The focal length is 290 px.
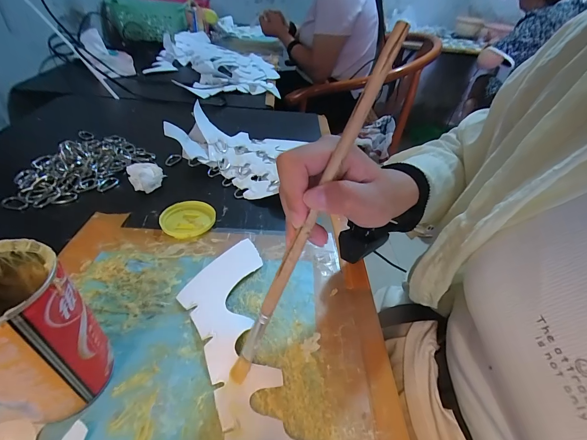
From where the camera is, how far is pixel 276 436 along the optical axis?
0.684 feet

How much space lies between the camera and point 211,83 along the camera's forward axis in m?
0.740

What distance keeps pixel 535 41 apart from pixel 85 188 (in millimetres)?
1820

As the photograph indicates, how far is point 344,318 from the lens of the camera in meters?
0.290

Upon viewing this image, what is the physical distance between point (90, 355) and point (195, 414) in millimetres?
87

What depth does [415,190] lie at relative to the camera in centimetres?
26.2

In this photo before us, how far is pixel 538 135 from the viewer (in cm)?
19.8

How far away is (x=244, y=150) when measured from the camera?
47.8cm

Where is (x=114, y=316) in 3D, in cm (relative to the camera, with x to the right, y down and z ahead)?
(-16.7, 8.9, 27.2)

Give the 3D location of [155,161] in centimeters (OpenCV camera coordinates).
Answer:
(-22.5, -9.6, 47.8)

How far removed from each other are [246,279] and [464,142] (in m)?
0.281

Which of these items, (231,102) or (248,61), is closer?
(231,102)

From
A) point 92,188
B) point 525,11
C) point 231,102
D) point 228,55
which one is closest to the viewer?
point 92,188

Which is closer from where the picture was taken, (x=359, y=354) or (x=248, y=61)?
(x=359, y=354)

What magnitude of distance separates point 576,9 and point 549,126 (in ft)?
5.602

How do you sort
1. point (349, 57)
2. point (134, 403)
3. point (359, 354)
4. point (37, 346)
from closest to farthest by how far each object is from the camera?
point (37, 346), point (134, 403), point (359, 354), point (349, 57)

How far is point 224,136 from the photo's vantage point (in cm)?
50.3

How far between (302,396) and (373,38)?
1.265 meters

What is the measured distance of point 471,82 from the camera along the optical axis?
1.736m

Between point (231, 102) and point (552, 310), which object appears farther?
point (231, 102)

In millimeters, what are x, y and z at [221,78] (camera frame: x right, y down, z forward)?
(-185, -361, 746)

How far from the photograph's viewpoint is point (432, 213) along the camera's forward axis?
32.3 centimetres

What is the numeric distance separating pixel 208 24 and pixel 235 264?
1164 millimetres
